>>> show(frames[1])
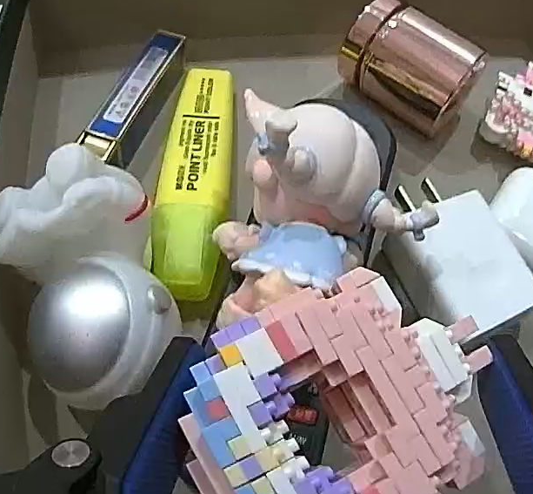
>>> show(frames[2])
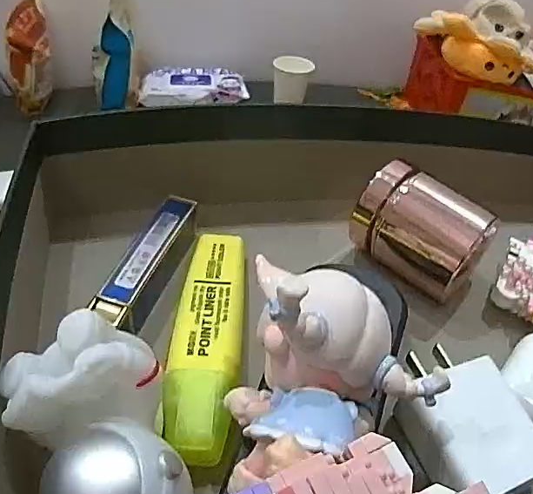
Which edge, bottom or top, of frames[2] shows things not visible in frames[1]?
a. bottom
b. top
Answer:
b
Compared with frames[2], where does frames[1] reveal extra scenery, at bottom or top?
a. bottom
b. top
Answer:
a
